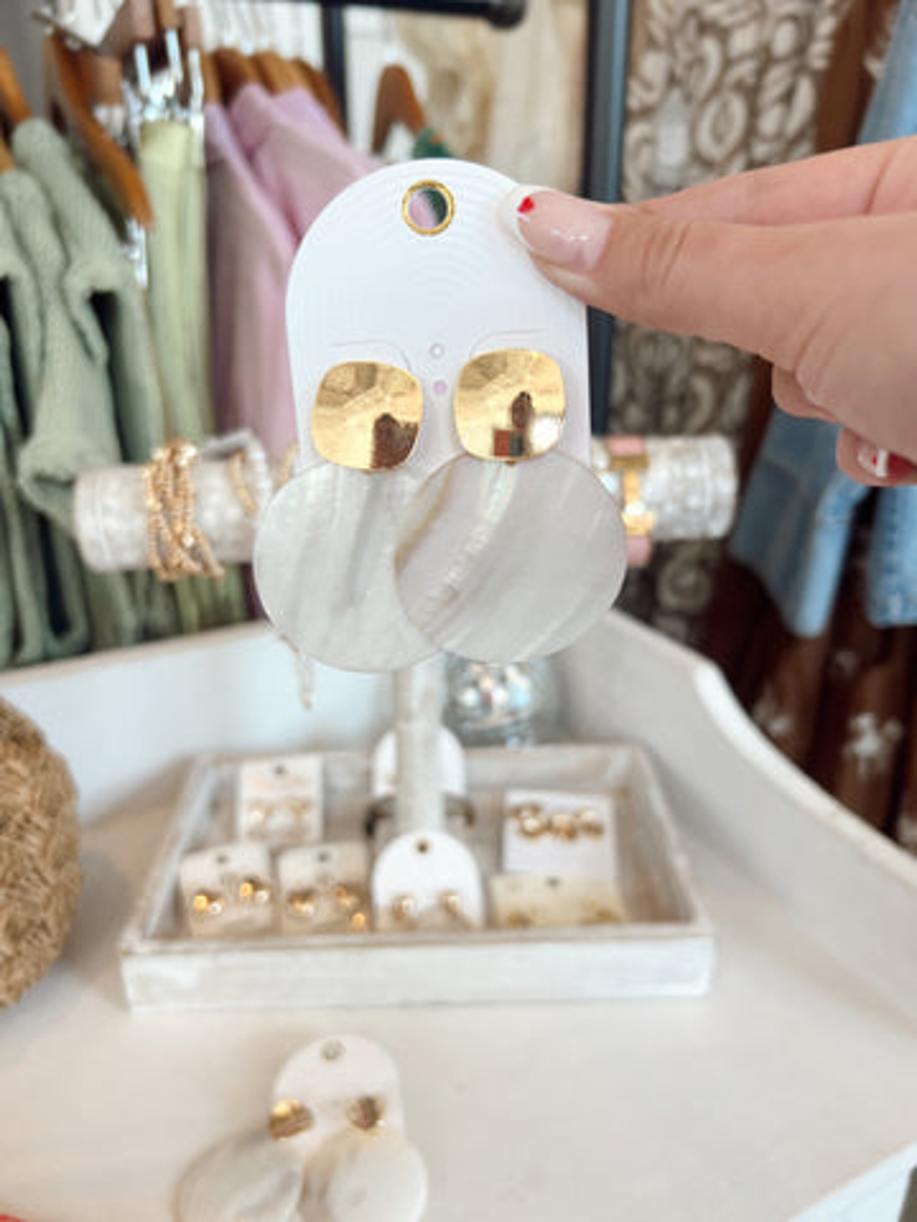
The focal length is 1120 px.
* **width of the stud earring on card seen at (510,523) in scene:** 5.9 centimetres
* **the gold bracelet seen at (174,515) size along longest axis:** 5.4 centimetres
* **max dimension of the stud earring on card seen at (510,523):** 8.5 centimetres
